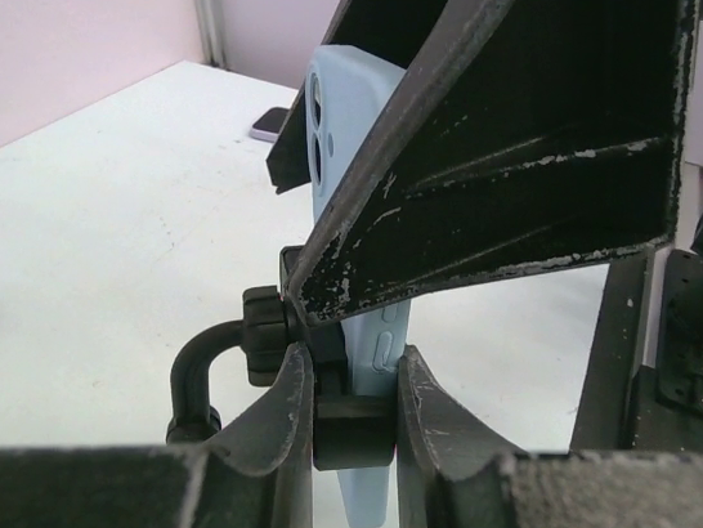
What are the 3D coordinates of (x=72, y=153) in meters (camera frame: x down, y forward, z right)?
(-0.132, 0.622, -0.337)

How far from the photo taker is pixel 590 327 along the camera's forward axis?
1.441 feet

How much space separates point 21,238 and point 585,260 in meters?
0.549

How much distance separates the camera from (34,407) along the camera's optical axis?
1.203ft

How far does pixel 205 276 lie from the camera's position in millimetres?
472

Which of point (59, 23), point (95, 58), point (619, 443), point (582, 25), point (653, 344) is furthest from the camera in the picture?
point (95, 58)

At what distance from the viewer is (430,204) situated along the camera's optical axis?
0.336 feet

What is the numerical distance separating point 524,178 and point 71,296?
1.476 ft

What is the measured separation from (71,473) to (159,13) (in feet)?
2.874

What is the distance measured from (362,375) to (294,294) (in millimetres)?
24

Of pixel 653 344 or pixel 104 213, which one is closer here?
pixel 653 344

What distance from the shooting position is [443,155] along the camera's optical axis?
0.099 meters

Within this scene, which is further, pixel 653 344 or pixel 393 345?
pixel 653 344

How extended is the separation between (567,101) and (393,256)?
0.046 metres

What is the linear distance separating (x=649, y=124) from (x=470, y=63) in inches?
1.37

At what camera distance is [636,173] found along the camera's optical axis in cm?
9.6

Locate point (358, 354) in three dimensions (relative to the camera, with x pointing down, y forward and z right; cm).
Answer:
(2.3, 12.6, 0.2)

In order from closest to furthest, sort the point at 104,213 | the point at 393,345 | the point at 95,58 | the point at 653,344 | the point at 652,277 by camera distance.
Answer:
1. the point at 393,345
2. the point at 653,344
3. the point at 652,277
4. the point at 104,213
5. the point at 95,58

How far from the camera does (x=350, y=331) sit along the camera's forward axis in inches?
5.07

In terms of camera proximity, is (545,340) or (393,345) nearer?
(393,345)

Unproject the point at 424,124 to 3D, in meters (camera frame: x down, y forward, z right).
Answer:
(-0.026, 0.093, 0.013)

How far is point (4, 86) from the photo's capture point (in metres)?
0.612

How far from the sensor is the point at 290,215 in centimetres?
54.3
